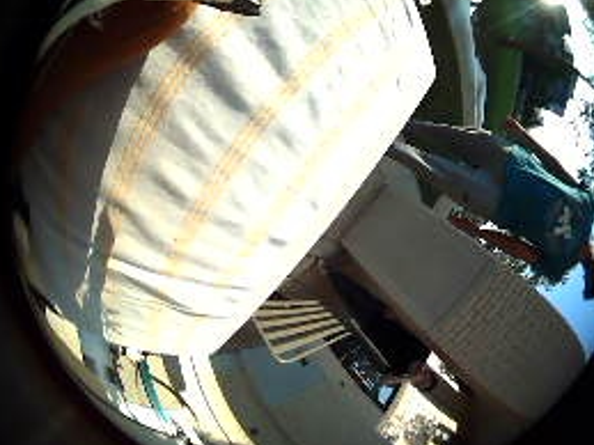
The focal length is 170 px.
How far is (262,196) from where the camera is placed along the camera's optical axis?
0.152 metres

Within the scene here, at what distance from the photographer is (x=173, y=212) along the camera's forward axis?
0.403ft

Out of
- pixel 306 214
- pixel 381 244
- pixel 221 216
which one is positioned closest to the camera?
pixel 221 216

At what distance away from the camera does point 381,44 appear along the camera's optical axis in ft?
0.304

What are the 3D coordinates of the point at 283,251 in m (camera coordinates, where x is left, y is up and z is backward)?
(0.017, -0.035, -0.215)

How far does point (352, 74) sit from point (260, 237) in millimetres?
181

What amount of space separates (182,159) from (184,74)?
5.6 cm

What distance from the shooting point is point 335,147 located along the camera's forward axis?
153 mm

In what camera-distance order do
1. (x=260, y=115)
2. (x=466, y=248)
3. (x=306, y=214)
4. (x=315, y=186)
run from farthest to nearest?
(x=466, y=248) > (x=306, y=214) > (x=315, y=186) > (x=260, y=115)

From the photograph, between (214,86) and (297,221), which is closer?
(214,86)

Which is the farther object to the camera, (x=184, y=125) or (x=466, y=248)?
(x=466, y=248)

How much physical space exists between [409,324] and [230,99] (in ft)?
6.268

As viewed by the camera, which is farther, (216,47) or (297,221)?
(297,221)

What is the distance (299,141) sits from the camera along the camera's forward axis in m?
0.133

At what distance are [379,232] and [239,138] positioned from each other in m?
1.602

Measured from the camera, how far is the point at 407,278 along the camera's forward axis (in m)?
1.229

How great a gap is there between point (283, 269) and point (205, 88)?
0.220 meters

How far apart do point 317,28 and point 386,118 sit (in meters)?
0.127

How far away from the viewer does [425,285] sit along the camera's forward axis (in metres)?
1.108

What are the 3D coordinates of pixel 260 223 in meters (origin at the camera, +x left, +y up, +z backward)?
(0.036, -0.002, -0.171)

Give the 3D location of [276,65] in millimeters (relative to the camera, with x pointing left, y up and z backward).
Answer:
(18, 103, -85)

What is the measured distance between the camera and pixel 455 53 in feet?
2.355

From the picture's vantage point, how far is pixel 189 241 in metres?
0.147
